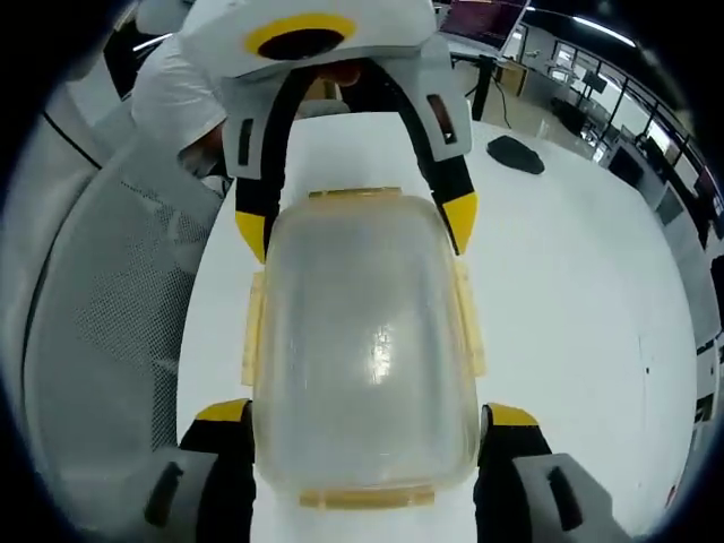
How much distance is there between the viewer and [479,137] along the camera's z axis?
316 millimetres

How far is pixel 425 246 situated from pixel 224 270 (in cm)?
19.7

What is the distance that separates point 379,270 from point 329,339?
0.044 metres

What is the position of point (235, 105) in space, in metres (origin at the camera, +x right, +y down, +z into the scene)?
(-0.065, -0.094, 0.081)

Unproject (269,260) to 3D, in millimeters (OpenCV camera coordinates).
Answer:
(-55, -16, 131)

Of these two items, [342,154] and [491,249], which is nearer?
[491,249]

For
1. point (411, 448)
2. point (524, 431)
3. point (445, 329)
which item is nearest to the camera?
point (524, 431)

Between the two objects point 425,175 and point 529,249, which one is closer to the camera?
point 425,175

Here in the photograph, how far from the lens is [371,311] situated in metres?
0.118

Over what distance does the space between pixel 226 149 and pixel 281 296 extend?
90 millimetres

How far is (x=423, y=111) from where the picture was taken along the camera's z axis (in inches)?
3.30

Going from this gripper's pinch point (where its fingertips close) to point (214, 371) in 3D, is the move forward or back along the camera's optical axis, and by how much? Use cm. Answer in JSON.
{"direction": "forward", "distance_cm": 4.4}

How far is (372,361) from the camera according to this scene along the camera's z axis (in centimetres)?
10.8

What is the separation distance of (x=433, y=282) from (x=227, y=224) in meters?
0.243

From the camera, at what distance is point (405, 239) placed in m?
0.132

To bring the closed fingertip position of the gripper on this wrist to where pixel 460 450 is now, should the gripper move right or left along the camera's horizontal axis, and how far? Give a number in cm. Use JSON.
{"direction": "right", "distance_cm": 3.4}

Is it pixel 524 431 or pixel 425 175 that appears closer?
pixel 524 431

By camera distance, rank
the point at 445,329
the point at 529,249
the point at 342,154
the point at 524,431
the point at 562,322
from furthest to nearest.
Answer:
the point at 342,154 > the point at 529,249 > the point at 562,322 > the point at 445,329 > the point at 524,431

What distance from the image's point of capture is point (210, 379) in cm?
16.8

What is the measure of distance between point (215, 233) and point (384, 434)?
0.269 m

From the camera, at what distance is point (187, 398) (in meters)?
0.159

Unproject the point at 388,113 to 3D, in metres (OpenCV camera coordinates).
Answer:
(0.046, -0.323, 0.350)

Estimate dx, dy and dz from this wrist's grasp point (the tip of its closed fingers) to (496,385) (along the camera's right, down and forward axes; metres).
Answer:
(0.096, 0.023, 0.033)

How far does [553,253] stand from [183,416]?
1.404 ft

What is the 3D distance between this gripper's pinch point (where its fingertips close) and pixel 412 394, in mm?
31

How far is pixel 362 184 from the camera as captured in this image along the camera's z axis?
0.256 meters

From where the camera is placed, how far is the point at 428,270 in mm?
124
